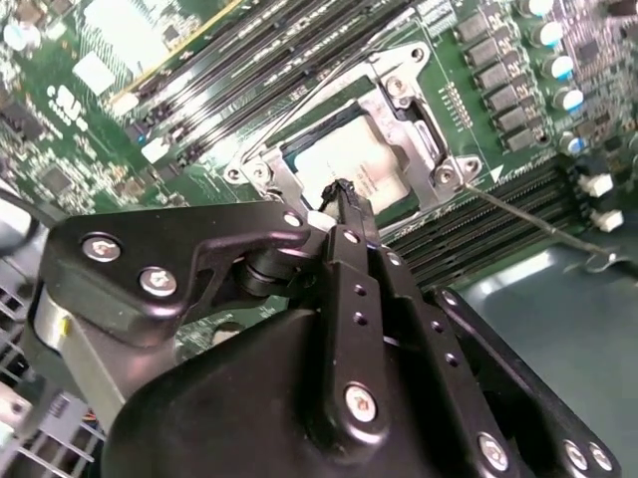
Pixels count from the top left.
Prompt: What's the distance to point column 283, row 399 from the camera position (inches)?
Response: 2.7

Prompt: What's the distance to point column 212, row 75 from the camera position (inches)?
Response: 6.3

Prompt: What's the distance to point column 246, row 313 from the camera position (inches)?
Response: 9.0

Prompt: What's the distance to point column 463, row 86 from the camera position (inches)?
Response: 6.5

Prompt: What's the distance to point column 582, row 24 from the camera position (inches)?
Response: 6.0

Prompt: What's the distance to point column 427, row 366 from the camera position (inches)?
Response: 3.3

